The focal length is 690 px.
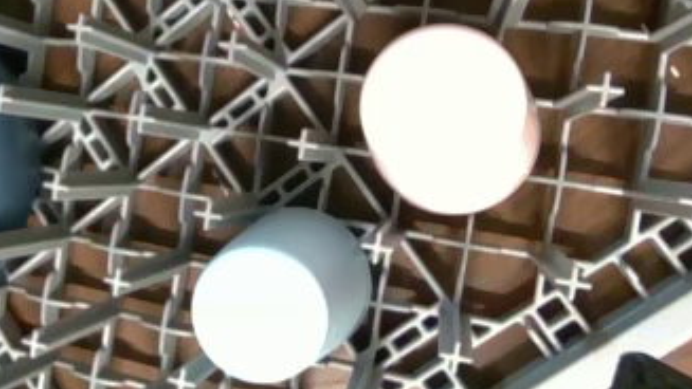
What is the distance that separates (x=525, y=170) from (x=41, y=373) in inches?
11.20

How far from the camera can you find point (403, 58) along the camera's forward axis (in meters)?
0.25

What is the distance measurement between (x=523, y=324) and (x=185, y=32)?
23.6 cm

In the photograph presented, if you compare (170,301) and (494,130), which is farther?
(170,301)

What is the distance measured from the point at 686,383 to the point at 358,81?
0.28 metres

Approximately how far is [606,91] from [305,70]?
0.495 ft

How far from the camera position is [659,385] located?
0.09m

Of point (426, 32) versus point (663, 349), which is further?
point (663, 349)

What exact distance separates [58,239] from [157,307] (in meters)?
0.07

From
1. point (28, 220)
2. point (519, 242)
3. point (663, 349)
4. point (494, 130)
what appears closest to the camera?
point (494, 130)

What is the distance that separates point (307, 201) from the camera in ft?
1.21

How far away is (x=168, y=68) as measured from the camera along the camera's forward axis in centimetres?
37.9

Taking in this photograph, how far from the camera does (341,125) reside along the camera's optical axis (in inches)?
14.37

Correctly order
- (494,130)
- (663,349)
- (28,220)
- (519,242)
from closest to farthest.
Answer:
(494,130)
(663,349)
(519,242)
(28,220)

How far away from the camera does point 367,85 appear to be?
0.821ft

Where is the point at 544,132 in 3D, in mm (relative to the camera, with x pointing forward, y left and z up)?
(354, -97, 31)

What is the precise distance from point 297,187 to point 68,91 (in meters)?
0.15

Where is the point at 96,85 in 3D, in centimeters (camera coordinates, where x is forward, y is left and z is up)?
(38.9, 14.7, 6.4)

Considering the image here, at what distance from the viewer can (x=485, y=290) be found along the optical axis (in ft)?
1.20

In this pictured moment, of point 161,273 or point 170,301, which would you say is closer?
point 161,273

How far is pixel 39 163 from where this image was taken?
37.7 centimetres

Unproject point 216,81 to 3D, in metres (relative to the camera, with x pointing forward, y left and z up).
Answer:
(0.374, 0.072, 0.063)

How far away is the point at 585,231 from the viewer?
0.36 metres
